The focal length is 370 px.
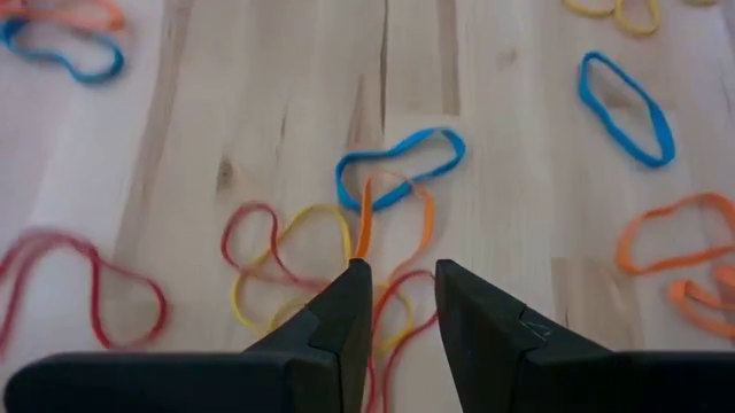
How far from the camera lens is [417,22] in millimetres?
232

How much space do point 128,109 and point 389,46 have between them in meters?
0.154

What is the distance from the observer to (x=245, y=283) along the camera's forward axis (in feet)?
0.588

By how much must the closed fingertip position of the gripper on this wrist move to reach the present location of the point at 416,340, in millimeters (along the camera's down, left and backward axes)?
(42, -11, -66)

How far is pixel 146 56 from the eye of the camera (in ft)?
0.705

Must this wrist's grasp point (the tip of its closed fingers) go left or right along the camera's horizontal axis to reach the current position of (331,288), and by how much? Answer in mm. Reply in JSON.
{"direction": "left", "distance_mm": 19}

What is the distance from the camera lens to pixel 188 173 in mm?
195

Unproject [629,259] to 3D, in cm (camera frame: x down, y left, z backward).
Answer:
(2.6, -13.5, -19.2)

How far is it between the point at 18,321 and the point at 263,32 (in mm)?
194

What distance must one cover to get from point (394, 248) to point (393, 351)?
4.9 centimetres

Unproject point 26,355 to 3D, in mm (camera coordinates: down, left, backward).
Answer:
(65, 154, -166)

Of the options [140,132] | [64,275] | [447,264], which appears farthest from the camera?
[140,132]

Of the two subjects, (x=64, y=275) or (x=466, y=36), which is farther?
(x=466, y=36)

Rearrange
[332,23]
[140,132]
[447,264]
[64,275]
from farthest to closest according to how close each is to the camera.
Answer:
[332,23]
[140,132]
[64,275]
[447,264]

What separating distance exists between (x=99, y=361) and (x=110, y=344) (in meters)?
0.169

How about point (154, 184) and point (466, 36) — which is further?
point (466, 36)

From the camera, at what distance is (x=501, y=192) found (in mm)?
200

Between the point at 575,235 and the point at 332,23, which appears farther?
the point at 332,23

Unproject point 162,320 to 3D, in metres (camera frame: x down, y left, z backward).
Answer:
(0.052, 0.097, -0.173)

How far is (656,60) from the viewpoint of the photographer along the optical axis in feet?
0.760

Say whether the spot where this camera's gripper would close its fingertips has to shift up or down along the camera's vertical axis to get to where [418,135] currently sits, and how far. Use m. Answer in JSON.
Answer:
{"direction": "up", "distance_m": 0.060}

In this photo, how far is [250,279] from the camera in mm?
180

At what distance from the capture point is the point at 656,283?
0.189 m

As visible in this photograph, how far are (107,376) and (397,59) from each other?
21.9cm

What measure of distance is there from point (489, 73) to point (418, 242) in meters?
0.114

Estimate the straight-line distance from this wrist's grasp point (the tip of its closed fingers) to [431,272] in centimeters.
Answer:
7.9

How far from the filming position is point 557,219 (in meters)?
0.197
